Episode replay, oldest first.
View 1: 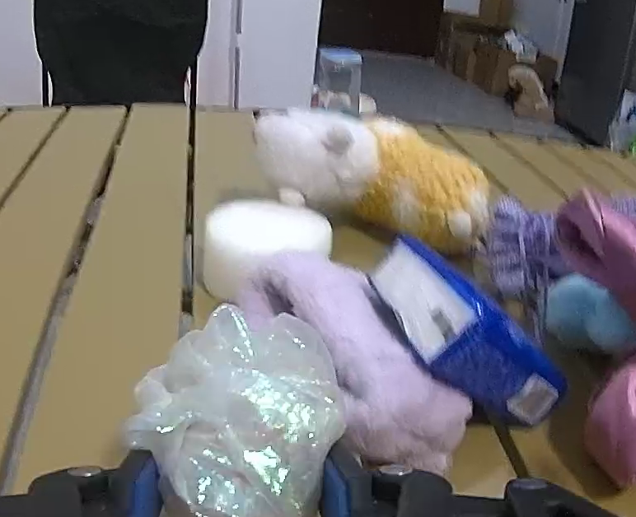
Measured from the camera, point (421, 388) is 190 millimeters away.
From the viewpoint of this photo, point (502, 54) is 3375 millimeters away.
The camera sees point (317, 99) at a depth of 1878 millimeters.
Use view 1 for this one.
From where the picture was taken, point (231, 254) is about 272 millimeters away.
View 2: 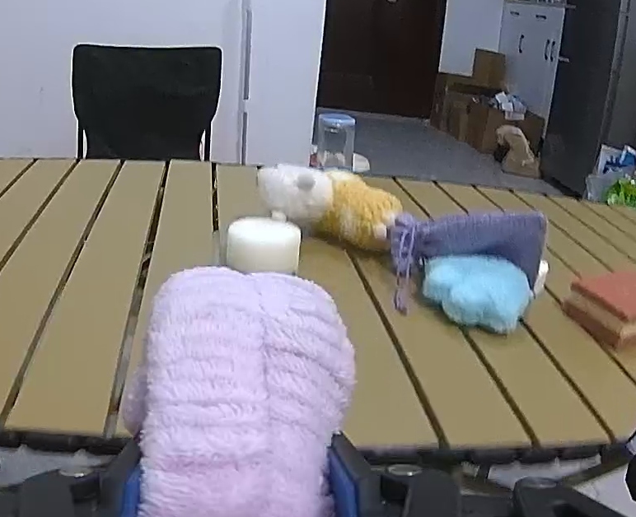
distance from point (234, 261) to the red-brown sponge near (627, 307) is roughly 325 millimeters
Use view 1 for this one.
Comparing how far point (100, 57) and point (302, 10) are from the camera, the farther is point (302, 10).
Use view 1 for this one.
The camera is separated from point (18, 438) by 195 millimeters.
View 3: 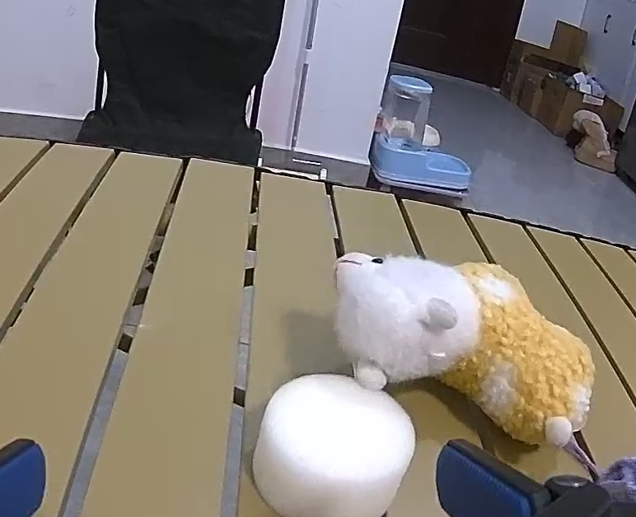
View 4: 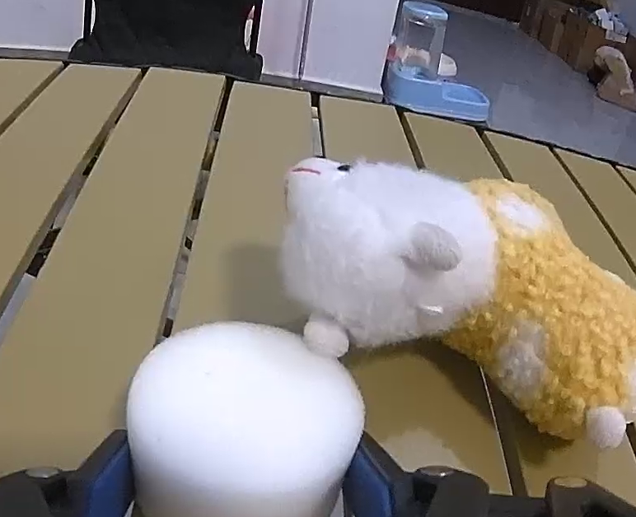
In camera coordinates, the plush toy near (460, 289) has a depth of 178 millimeters.
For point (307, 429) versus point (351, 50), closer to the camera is point (307, 429).
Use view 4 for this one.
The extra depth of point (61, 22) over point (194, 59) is 429 millimeters.
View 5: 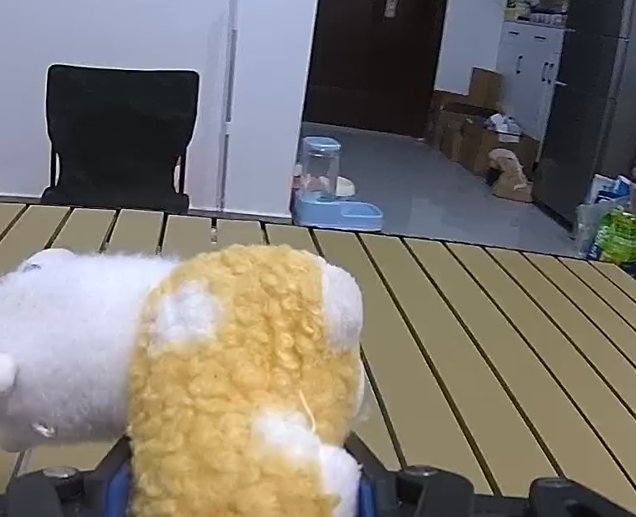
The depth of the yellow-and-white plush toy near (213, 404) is 116 millimeters.
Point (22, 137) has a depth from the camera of 1796 millimeters.
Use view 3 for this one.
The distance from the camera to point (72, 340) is 282 millimeters.
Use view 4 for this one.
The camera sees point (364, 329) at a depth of 172 millimeters.
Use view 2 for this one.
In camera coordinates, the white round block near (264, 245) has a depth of 488 millimeters.
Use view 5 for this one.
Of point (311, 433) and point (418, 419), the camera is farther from point (418, 419).
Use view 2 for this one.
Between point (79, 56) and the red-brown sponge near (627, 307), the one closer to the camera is the red-brown sponge near (627, 307).
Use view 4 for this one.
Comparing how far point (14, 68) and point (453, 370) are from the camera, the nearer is point (453, 370).
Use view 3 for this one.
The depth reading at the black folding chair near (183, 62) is 1141 millimeters.
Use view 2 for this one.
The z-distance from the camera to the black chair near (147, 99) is 1423 millimeters.
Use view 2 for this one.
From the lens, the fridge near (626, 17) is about 2495 millimeters away.
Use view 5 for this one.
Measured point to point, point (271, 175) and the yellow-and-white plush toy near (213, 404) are 1896 millimeters apart.
